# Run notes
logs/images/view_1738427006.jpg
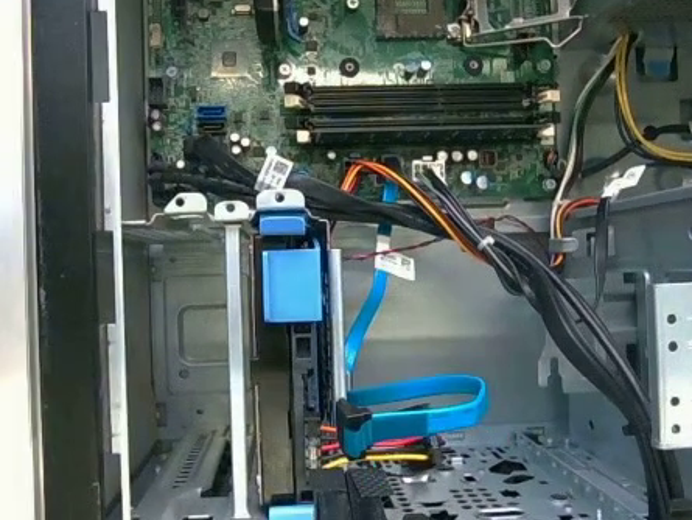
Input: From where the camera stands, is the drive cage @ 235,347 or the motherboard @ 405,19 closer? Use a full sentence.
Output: Between the drive cage @ 235,347 and the motherboard @ 405,19, the lens is nearest to the drive cage.
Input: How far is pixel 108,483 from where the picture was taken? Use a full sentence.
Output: The z-distance from the camera to pixel 108,483 is 20.4 cm.
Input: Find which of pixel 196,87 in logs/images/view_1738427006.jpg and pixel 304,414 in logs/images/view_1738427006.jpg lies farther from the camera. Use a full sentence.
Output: From the camera's viewpoint, the farther of pixel 196,87 in logs/images/view_1738427006.jpg and pixel 304,414 in logs/images/view_1738427006.jpg is pixel 196,87 in logs/images/view_1738427006.jpg.
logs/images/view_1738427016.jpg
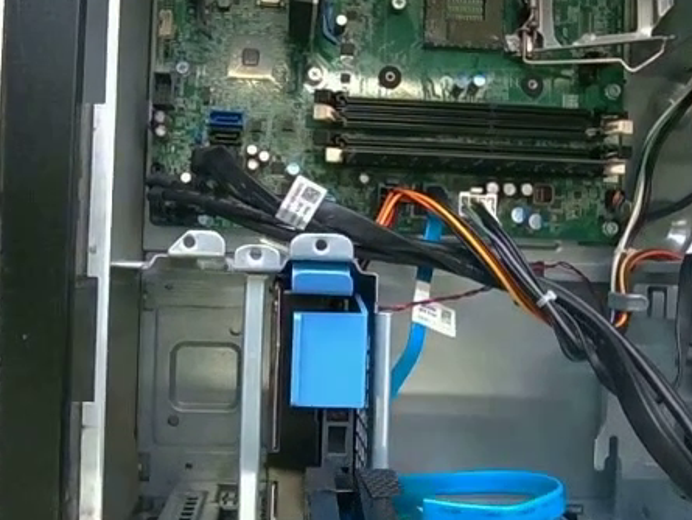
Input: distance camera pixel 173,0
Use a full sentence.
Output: Pixel 173,0 lies at roughly 30.4 cm from the camera.
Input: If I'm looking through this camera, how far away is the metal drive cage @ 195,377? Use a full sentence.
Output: Measured from the camera, the metal drive cage @ 195,377 is 31.7 cm away.
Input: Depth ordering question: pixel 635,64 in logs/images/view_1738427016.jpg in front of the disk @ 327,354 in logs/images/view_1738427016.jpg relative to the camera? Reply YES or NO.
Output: NO
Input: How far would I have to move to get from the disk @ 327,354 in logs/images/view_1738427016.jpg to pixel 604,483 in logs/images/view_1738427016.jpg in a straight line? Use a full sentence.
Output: Measured point to point, the disk @ 327,354 in logs/images/view_1738427016.jpg and pixel 604,483 in logs/images/view_1738427016.jpg are 24.5 cm apart.
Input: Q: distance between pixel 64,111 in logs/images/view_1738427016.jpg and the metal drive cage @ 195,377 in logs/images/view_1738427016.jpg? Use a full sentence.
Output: The direct distance between pixel 64,111 in logs/images/view_1738427016.jpg and the metal drive cage @ 195,377 in logs/images/view_1738427016.jpg works out to 19.6 cm.
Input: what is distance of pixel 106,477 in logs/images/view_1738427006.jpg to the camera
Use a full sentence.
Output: Pixel 106,477 in logs/images/view_1738427006.jpg lies at roughly 20.3 cm from the camera.
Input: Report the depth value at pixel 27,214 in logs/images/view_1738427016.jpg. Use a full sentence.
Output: From where the picture was taken, pixel 27,214 in logs/images/view_1738427016.jpg is about 14.6 cm away.
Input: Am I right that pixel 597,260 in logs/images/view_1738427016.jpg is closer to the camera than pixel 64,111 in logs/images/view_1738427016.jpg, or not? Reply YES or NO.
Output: NO
